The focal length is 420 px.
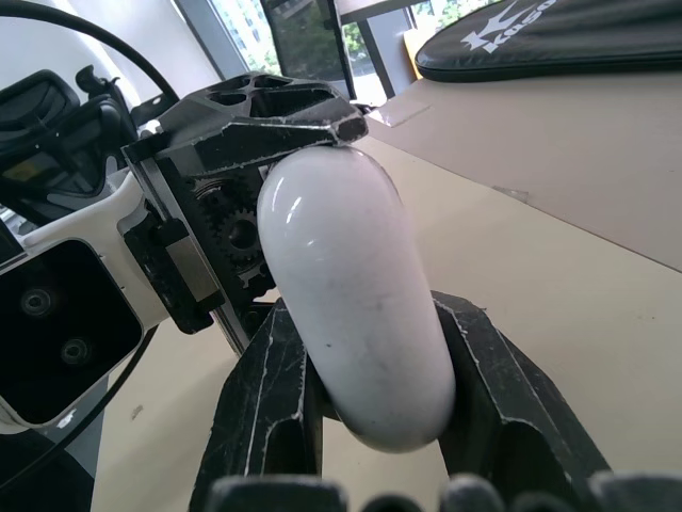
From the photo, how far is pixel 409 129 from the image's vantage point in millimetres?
523

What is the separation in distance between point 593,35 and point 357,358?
0.498 metres

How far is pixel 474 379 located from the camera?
0.064 m

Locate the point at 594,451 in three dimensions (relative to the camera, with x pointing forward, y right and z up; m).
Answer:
(0.056, 0.034, -0.026)

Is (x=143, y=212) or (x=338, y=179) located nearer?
(x=338, y=179)

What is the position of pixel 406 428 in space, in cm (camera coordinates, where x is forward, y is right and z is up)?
(6.3, 1.0, -2.6)

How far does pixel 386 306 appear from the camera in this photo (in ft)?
0.198

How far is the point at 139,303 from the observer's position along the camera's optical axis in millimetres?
138

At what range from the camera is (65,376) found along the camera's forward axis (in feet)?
0.381

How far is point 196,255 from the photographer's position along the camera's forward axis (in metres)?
0.120

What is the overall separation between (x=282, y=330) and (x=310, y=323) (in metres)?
0.012

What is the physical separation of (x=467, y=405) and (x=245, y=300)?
0.080 meters

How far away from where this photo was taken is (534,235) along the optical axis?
0.296 m

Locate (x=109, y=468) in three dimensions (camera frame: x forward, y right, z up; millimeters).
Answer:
(308, -174, -155)

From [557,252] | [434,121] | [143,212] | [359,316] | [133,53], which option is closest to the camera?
[359,316]

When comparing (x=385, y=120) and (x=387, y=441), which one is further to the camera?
(x=385, y=120)

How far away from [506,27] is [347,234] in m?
0.606

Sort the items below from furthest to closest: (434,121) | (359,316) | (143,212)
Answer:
(434,121) → (143,212) → (359,316)

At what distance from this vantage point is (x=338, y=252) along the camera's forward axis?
63mm

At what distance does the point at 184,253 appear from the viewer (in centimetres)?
11.9

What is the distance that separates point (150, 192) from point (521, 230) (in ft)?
0.867

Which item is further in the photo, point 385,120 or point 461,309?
point 385,120
